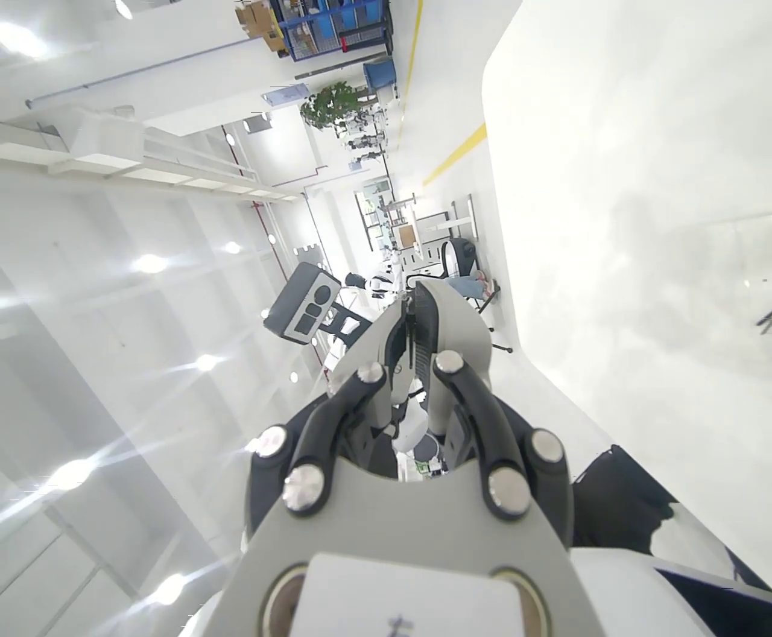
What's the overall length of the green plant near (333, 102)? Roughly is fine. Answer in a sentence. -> It comes to about 1.0m.
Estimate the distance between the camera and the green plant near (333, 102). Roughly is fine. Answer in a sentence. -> It's about 4.7m away.
